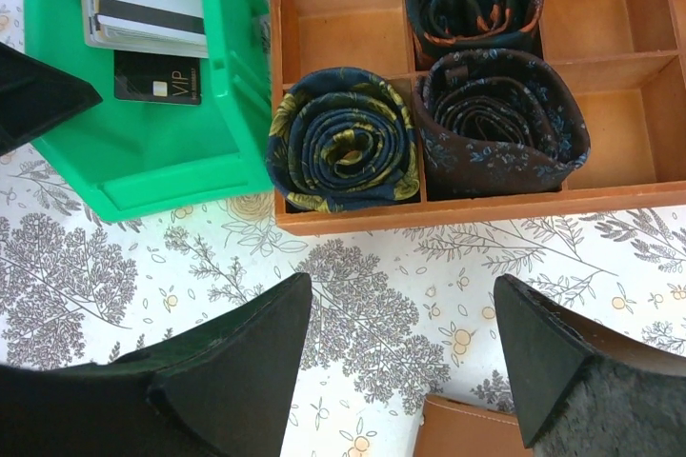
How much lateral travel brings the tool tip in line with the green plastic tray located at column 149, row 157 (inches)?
left by 7.3
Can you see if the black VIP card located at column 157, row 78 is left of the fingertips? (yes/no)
Yes.
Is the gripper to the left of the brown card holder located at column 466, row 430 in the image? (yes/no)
Yes.
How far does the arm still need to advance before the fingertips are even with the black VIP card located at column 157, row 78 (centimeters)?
18.8
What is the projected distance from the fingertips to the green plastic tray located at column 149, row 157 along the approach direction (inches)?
6.0
